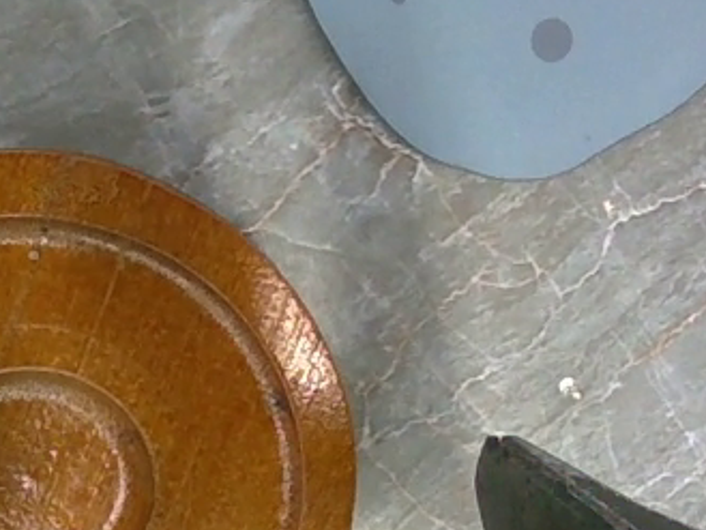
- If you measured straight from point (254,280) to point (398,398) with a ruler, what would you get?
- ~1.5 inches
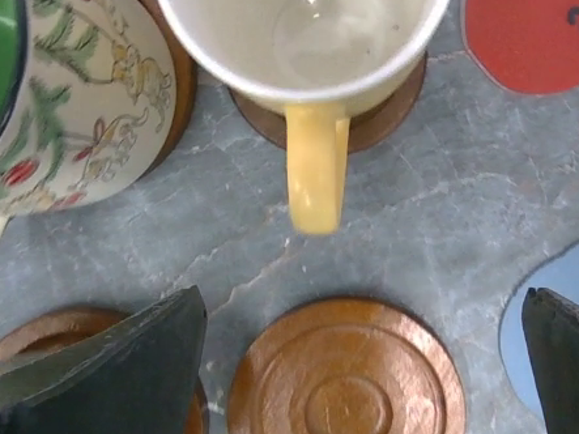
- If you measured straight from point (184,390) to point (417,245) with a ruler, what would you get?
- ~5.8 inches
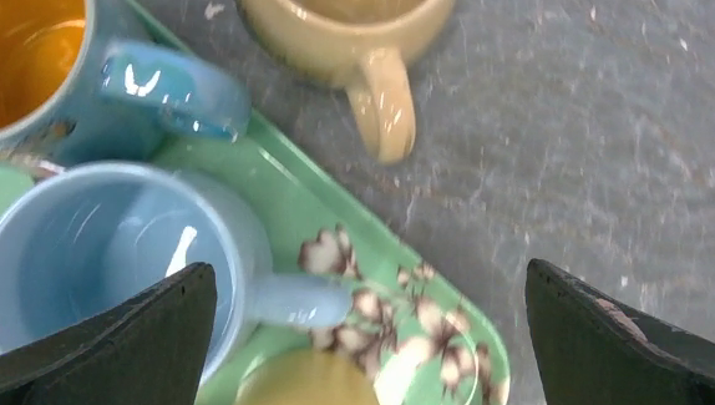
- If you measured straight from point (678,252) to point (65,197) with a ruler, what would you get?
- ~12.4 inches
